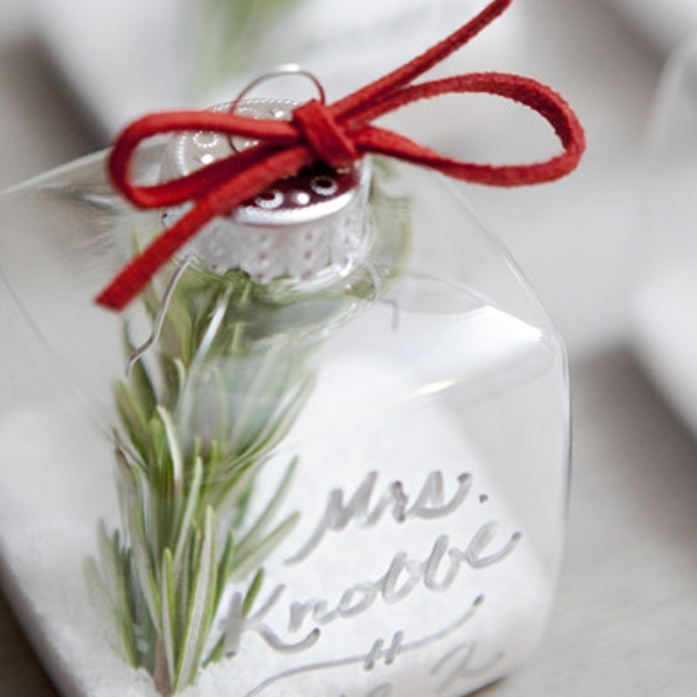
Prompt: If I'm looking through this camera, how far away is the clear glass ornament located at <261, 463>?
Response: Looking through the camera, the clear glass ornament located at <261, 463> is about 31.3 cm away.

Prompt: The ribbon loop located at <325, 144> closer than 20 cm to the lens?
Response: no

Prompt: how far is it the metal ornament cap located at <279, 213> to the ribbon tail located at <195, 222>
Response: The 3D distance between the metal ornament cap located at <279, 213> and the ribbon tail located at <195, 222> comes to 1.1 cm.

Prompt: What depth does the camera see the rosemary sprig located at <213, 447> at?
Response: The range from the camera to the rosemary sprig located at <213, 447> is 31.1 cm.

Prompt: Please report the distance between the lens and the ribbon tail located at <195, 222>.
Response: The photo places the ribbon tail located at <195, 222> at a depth of 30.2 cm.

Prompt: Please report the distance between the lens and the spot at pixel <288, 325>.
Response: The spot at pixel <288, 325> lies at roughly 31.4 cm from the camera.

Prompt: The metal ornament cap located at <279, 213> — depth?
Response: From the lens, the metal ornament cap located at <279, 213> is about 30.8 cm away.

